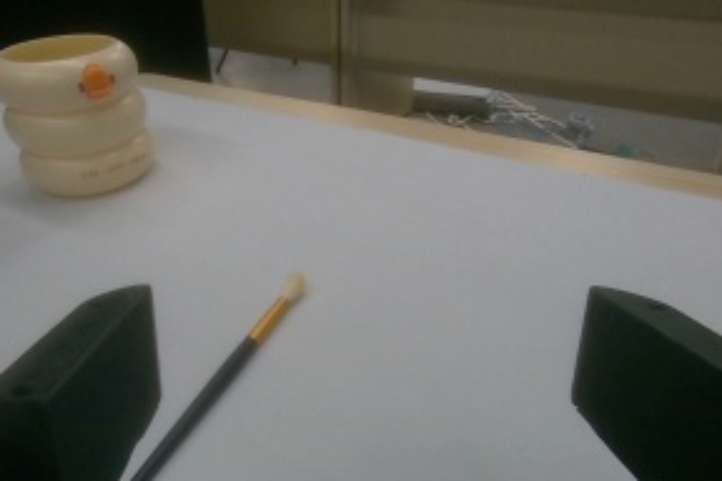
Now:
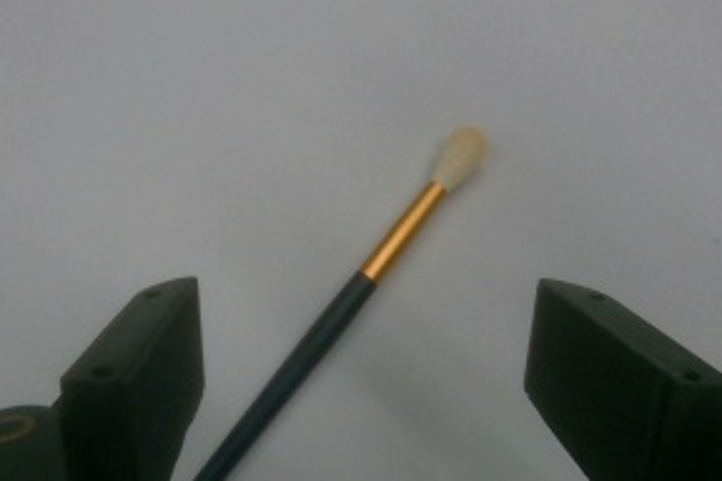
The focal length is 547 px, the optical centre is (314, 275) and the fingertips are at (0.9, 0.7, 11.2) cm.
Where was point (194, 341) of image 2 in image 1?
[146, 350]
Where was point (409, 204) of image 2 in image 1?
[271, 305]
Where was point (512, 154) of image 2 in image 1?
[324, 285]
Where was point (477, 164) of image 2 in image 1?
[302, 290]
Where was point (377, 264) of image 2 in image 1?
[256, 332]
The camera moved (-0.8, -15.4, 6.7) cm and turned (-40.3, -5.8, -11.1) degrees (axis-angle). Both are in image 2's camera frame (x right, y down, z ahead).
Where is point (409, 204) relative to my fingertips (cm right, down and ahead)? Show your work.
Match in image 1: (271, 305)
Lens distortion: small
Corrected for the turn = (271, 305) rotated by (40.3, 5.8, 11.1) degrees = (364, -142)
Disparity in y = -142 - 204 = -346 px
Pixels from centre = -142 - 275 = -417 px
Depth = (focal length × move down - pixels from centre × move ahead) / disparity = (547 × (-15.4) - (-417) × 6.7) / (-346) = (-8423.8 - (-2793.9)) / (-346) = -5629.9 / (-346) = 16.3 cm
Right of the camera = (x - centre x) × depth / focal length = (409 - 314) × 16.3 / 547 = 2.8 cm
Down from the camera = (y - centre y) × depth / focal length = (204 - 275) × 16.3 / 547 = -2.1 cm
From the fingertips = (right, down, depth) - fingertips = (2.8, -2.1, 16.3) - (0.9, 0.7, 11.2) = (1.9, -2.8, 5.1) cm
Between the fingers? no
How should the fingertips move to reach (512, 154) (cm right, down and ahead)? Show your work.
Match in image 1: (324, 285)
Lens distortion: small
Corrected for the turn = (324, 285) rotated by (40.3, 5.8, 11.1) degrees = (437, -162)
Disparity in y = -162 - 154 = -316 px
Pixels from centre = -162 - 275 = -437 px
Depth = (focal length × move down - pixels from centre × move ahead) / disparity = (547 × (-15.4) - (-437) × 6.7) / (-316) = (-8423.8 - (-2927.9)) / (-316) = -5495.9 / (-316) = 17.4 cm
Right of the camera = (x - centre x) × depth / focal length = (512 - 314) × 17.4 / 547 = 6.3 cm
Down from the camera = (y - centre y) × depth / focal length = (154 - 275) × 17.4 / 547 = -3.8 cm
From the fingertips = (right, down, depth) - fingertips = (6.3, -3.8, 17.4) - (0.9, 0.7, 11.2) = (5.4, -4.5, 6.2) cm
Between the fingers? no
